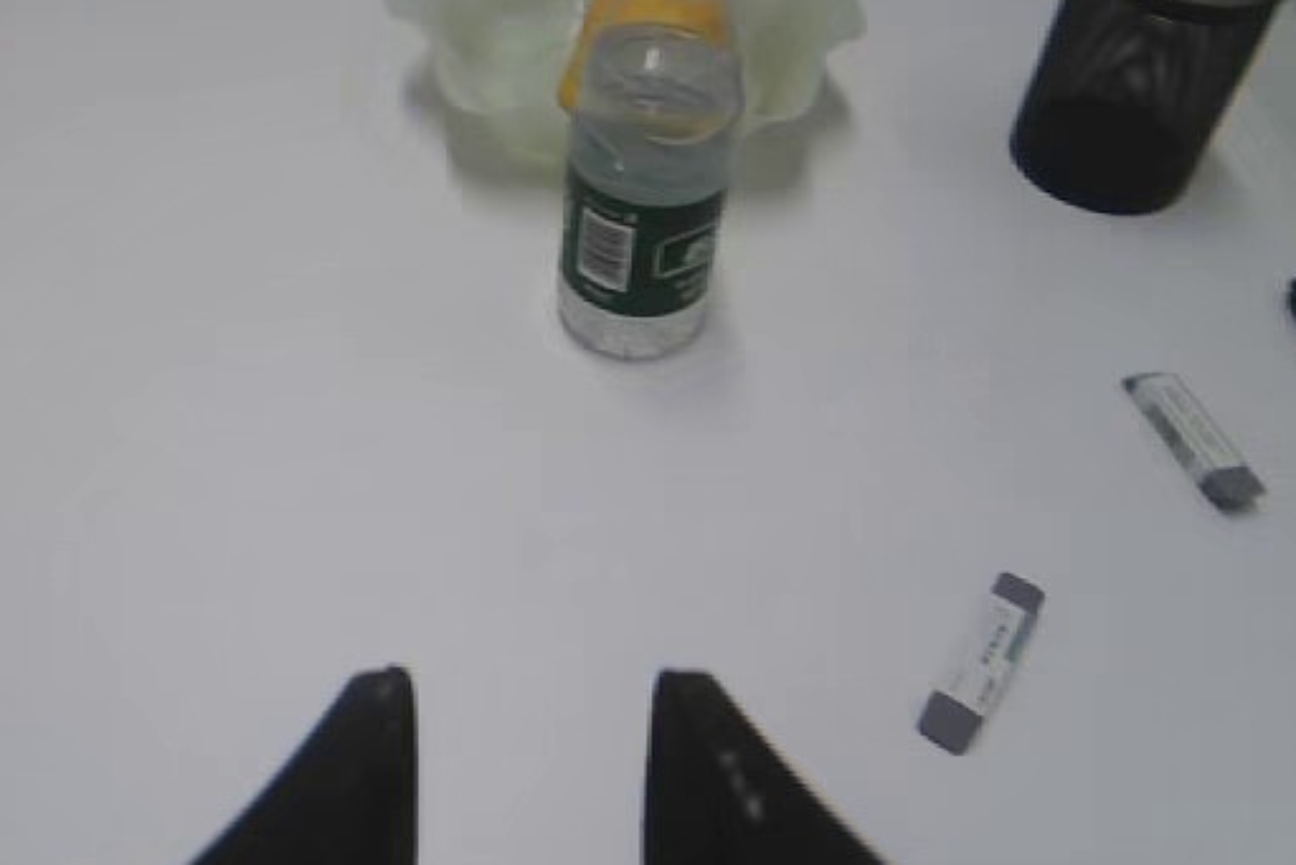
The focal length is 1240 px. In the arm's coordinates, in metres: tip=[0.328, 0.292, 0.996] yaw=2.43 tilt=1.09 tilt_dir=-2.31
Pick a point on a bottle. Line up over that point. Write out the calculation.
Bottle: at (658, 92)
Where the gripper would land: below the image
Offset right in the image ≈ 0.051 m
Offset up in the image ≈ 0.291 m
Image right, in the arm's axes = (cos(yaw), sin(yaw)) = (cos(2.43), sin(2.43)) = (-0.757, 0.653)
Image up, in the arm's axes = (-sin(yaw), cos(yaw)) = (-0.653, -0.757)
Move = offset right × image right + offset up × image up = 0.051 × (-0.757, 0.653) + 0.291 × (-0.653, -0.757) = (-0.229, -0.187) m
Target = tip + move = (0.328, 0.292) + (-0.229, -0.187) = (0.099, 0.105) m
Distance to move = √((-0.229)² + (-0.187)²) = 0.296 m
Lined up to begin with (within 0.02 m)? 0.296 ≥ 0.02, so no
